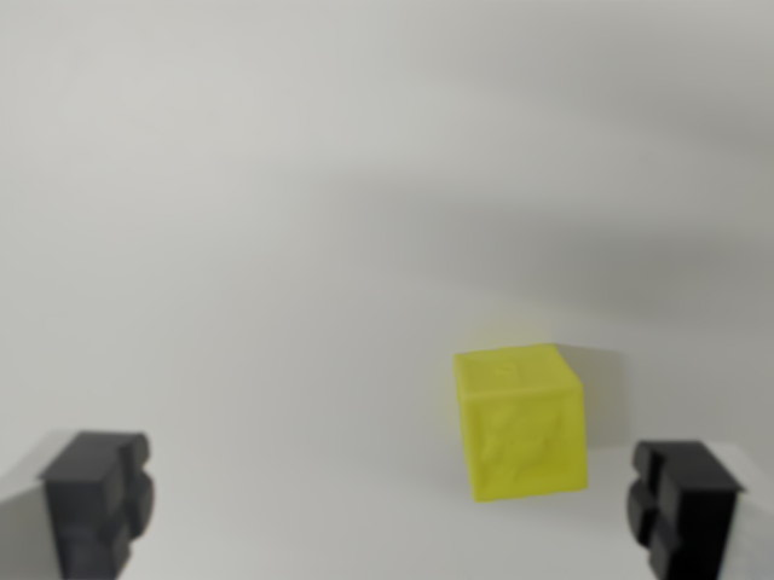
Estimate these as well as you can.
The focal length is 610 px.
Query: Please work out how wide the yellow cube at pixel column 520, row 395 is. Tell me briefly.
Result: roughly 0.054 m
